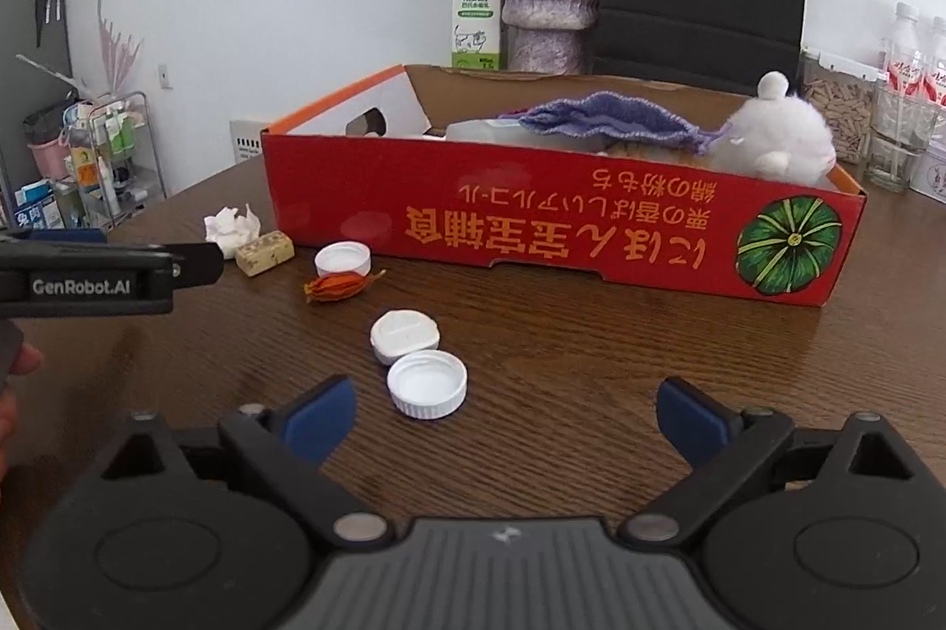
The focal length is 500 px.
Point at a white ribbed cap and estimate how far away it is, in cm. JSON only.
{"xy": [427, 382], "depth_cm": 18.4}
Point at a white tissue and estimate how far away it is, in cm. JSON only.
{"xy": [226, 228], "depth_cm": 26.2}
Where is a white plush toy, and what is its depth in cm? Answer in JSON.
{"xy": [777, 137], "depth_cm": 19.7}
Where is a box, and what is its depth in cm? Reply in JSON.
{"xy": [401, 192], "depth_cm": 24.7}
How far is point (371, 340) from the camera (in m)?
0.215
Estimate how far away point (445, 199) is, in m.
0.246
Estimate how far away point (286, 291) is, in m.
0.243
